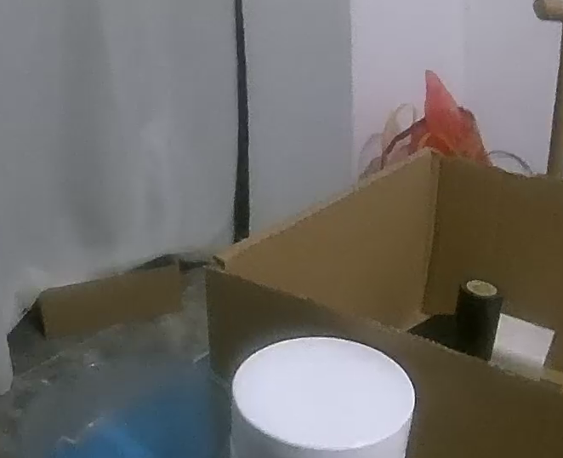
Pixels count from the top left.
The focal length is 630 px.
Now find how far the spot at (278, 17) is from the spot at (3, 33). Report lengths in cm. Reply in plain English. The 3D distance between the spot at (3, 33) and the spot at (278, 17) comes to 55.5 cm.
Determine whether the spot at (479, 430) or the dark bottle at pixel (476, 313) is closer to the camera. Reply in plain English. In the comparison between the spot at (479, 430) and the dark bottle at pixel (476, 313), the closer to the camera is the spot at (479, 430).
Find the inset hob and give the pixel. The camera can't see the inset hob from here.
